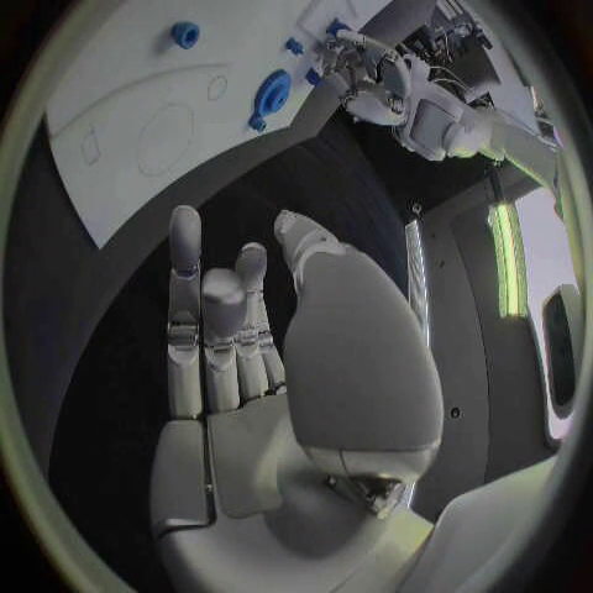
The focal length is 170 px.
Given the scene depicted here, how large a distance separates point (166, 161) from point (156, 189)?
3.0 centimetres

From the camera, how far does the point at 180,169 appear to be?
0.490 feet

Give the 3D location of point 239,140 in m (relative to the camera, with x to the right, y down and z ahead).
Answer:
(-0.083, -0.194, 0.207)

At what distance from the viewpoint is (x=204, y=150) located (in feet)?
0.527

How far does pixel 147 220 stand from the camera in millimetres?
165

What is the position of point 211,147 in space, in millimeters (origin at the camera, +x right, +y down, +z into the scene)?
(-106, -156, 170)

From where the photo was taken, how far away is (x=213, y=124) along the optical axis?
13.8 cm

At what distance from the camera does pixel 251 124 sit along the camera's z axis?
0.191 m

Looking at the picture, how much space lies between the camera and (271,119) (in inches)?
9.06

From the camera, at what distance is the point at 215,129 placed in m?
0.148

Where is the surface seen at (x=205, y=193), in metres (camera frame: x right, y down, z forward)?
(-0.160, -0.152, 0.261)

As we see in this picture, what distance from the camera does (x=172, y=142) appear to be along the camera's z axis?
10.9 centimetres

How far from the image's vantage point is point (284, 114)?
248 mm
